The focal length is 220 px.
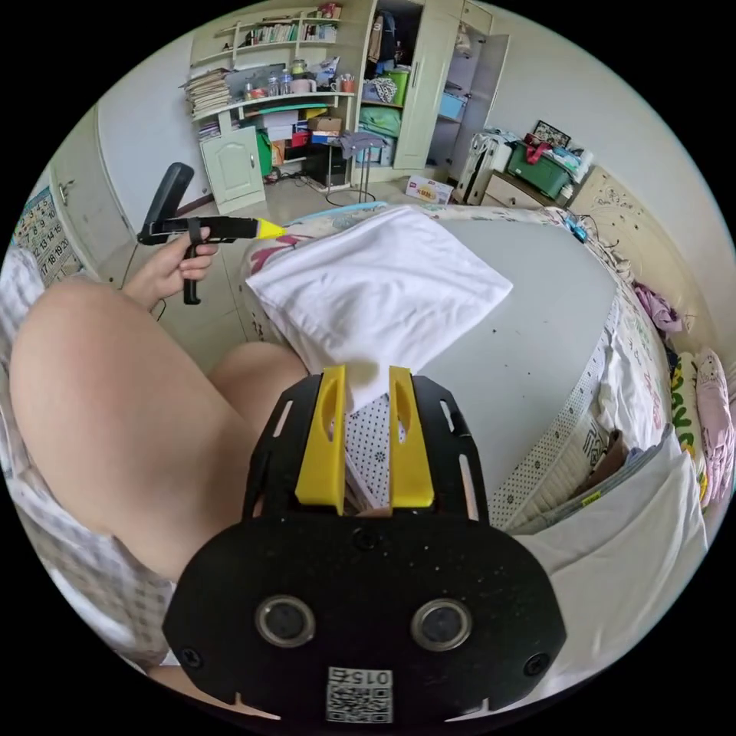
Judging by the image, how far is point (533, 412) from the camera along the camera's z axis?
0.847 feet

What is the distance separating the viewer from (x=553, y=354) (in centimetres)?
30.4

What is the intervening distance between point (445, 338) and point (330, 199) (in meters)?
1.897

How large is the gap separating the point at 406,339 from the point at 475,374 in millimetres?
107

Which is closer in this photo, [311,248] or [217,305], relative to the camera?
[311,248]

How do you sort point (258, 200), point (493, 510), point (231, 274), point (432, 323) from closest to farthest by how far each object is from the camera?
point (493, 510), point (432, 323), point (231, 274), point (258, 200)

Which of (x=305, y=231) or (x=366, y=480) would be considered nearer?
(x=366, y=480)

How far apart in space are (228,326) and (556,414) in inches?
47.57

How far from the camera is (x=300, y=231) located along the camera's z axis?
385 millimetres

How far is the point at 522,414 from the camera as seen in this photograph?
0.840ft

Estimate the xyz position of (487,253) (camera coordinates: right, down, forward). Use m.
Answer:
(0.294, -0.292, 0.432)

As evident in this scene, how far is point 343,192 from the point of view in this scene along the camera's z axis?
1550mm

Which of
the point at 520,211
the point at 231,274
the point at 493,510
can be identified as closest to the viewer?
the point at 493,510

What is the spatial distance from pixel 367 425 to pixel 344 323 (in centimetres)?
13.8

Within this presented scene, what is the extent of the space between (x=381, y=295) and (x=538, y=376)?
11.06 inches

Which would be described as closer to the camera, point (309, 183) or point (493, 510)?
point (493, 510)

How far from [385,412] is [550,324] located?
39.5 centimetres

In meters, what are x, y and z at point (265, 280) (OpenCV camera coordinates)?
(-0.158, -0.146, 0.303)

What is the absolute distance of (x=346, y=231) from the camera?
14.13 inches

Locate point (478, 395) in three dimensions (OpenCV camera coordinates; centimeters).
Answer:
(15.0, 2.8, 26.5)

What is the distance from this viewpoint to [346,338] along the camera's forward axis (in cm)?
27.8

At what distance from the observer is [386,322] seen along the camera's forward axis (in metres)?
0.294

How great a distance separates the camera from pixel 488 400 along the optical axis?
26.3 centimetres
